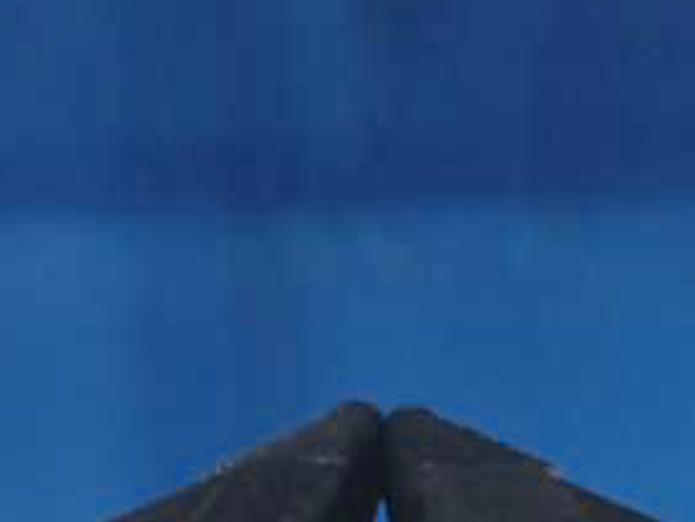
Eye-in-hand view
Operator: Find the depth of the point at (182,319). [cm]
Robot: 29.2 cm
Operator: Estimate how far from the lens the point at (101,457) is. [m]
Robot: 0.292 m
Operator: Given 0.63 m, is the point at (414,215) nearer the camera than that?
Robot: Yes
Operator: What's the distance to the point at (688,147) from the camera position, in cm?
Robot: 29.1 cm
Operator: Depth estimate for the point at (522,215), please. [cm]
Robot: 29.1 cm
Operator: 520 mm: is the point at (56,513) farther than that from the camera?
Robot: No
